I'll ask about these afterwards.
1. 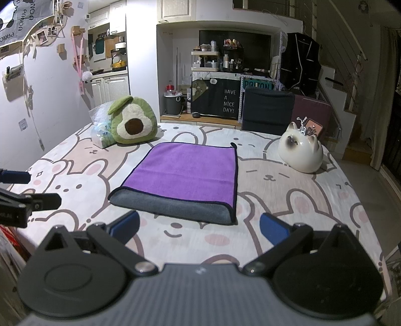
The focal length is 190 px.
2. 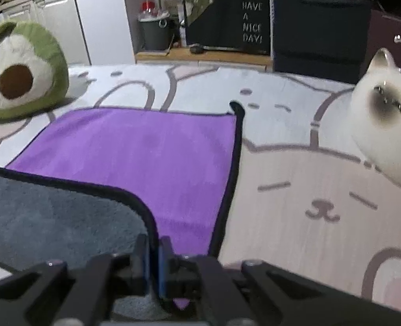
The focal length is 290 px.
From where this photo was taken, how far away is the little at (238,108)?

approx. 406 millimetres

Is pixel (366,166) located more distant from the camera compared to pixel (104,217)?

yes

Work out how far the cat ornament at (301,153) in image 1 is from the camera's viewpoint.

approx. 495 millimetres

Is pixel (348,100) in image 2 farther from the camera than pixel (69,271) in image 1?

yes

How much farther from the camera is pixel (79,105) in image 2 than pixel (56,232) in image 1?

383 millimetres

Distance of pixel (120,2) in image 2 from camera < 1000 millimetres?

no

